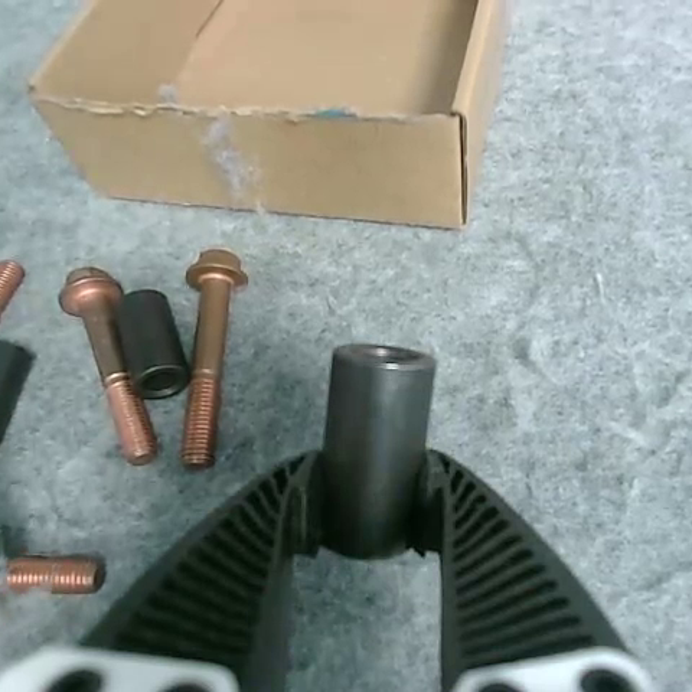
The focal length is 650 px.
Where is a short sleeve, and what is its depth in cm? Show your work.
Location: (153, 342)
Opposite edges: (135, 291), (165, 397)
Size in the image = sqrt((165 - 135)^2 + (397 - 291)^2) = 110 px
Real size: about 3.8 cm
Depth = focal length * real size / size in the image = 650 * 3.8 / 110 = 22.5 cm
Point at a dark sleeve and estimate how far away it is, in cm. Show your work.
Location: (375, 434)
Opposite edges: (323, 446), (422, 457)
Size in the image = sqrt((422 - 323)^2 + (457 - 446)^2) = 100 px
Real size: about 1.9 cm
Depth = focal length * real size / size in the image = 650 * 1.9 / 100 = 12.3 cm
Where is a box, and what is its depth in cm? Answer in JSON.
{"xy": [287, 160], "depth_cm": 21.7}
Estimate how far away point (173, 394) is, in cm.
21.4
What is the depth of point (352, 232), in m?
0.242
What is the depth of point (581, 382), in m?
0.202
